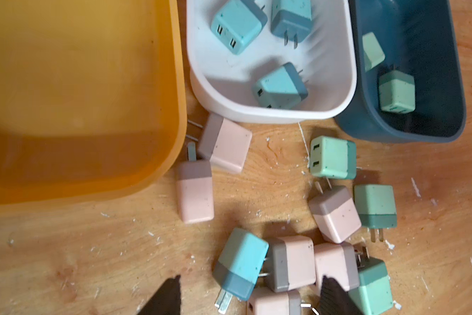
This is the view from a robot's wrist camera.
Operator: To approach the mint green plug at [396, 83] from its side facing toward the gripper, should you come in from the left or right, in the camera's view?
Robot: Left.
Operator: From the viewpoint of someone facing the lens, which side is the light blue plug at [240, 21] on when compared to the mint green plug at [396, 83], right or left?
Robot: Right.
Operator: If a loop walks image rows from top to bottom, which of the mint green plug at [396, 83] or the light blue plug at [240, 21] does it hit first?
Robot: The light blue plug.
